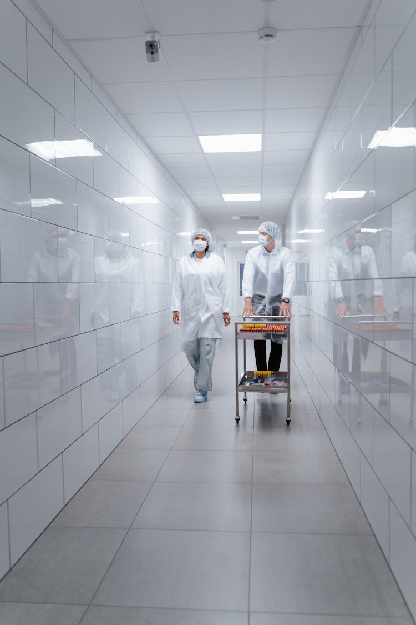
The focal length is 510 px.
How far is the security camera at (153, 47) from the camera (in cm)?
246.9
